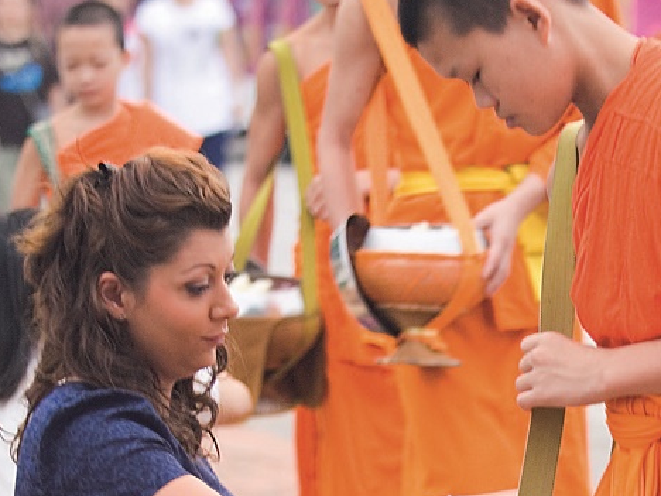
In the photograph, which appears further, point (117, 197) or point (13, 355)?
point (13, 355)

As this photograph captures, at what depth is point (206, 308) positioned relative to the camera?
90.5 inches

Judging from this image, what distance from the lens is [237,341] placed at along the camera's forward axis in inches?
160

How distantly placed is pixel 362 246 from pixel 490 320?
0.50m

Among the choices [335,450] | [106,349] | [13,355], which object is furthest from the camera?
[335,450]

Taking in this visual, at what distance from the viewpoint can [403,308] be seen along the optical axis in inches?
137

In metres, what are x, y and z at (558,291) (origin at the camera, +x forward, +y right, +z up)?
(2.49, 0.34, -0.06)

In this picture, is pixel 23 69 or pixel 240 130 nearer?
pixel 23 69

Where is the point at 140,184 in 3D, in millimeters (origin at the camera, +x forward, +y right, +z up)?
(2274, -253, 85)

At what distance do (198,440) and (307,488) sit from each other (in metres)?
2.38

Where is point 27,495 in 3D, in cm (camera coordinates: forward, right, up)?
(227, -40, -33)

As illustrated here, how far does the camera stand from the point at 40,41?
9784 millimetres

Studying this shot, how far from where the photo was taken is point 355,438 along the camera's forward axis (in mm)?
4565

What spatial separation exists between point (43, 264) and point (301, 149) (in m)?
2.15

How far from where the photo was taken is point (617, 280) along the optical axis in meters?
2.31

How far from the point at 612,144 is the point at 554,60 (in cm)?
16

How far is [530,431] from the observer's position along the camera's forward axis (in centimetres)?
241

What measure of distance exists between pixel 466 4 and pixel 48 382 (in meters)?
0.79

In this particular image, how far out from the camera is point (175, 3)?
10576 mm

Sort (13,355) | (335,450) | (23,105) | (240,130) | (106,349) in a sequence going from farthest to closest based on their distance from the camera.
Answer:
(240,130) → (23,105) → (335,450) → (13,355) → (106,349)

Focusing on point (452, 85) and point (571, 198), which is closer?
point (571, 198)

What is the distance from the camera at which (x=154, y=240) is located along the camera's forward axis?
2.27m

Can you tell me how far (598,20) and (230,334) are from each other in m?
1.75
